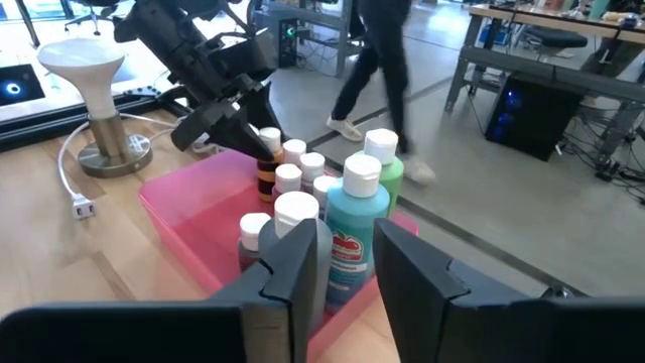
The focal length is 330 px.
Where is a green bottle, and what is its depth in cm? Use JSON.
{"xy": [381, 139], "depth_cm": 27.6}
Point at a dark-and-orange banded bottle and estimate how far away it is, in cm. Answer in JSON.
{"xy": [269, 135], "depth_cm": 40.7}
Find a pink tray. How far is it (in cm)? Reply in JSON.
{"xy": [198, 200], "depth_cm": 40.9}
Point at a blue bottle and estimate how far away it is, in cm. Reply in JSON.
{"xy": [357, 196], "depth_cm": 24.6}
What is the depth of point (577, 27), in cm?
202.0
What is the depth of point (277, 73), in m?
3.406
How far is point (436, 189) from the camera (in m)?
1.956
